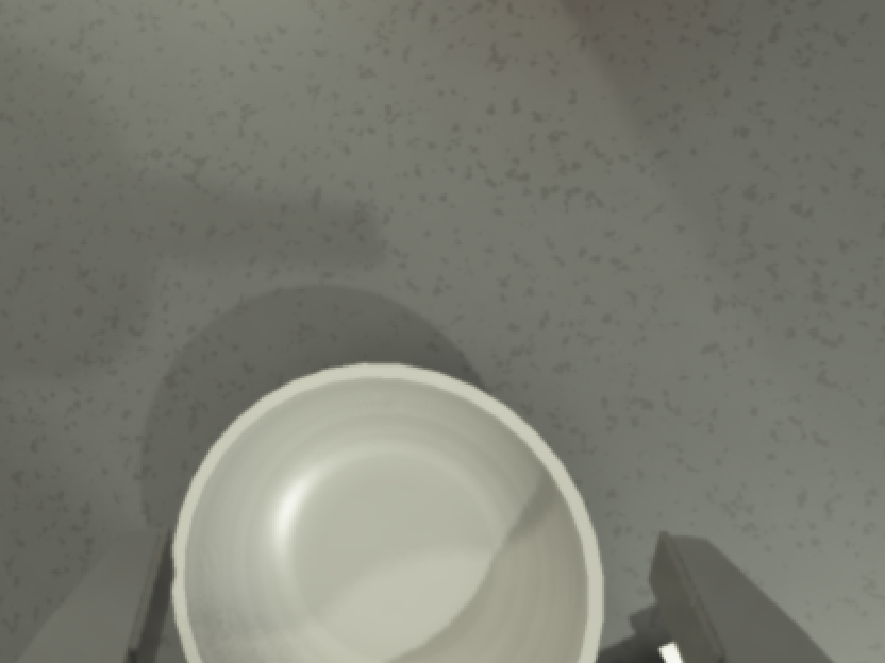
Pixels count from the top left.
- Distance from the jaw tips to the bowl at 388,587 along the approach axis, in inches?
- Still 2.3 inches.
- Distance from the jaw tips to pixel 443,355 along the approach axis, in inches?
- Still 3.7 inches.
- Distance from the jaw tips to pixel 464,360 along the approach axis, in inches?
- Still 3.6 inches.
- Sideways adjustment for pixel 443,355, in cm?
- I'd say 1.5 centimetres right.
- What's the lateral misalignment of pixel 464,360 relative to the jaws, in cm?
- Approximately 2.1 centimetres right.
